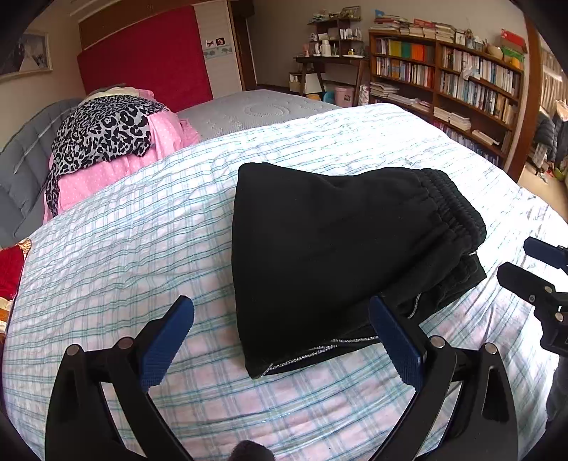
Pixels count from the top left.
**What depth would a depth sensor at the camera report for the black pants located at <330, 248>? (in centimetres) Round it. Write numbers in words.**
Eighteen centimetres.

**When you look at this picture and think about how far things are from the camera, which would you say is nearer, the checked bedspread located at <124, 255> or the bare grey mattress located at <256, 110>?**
The checked bedspread.

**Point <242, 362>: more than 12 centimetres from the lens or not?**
Yes.

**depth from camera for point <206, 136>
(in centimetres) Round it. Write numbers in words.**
One hundred eleven centimetres.

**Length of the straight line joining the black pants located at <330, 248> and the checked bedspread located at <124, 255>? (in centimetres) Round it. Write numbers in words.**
Thirty-one centimetres.

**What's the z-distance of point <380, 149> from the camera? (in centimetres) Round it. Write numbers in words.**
Forty-one centimetres.

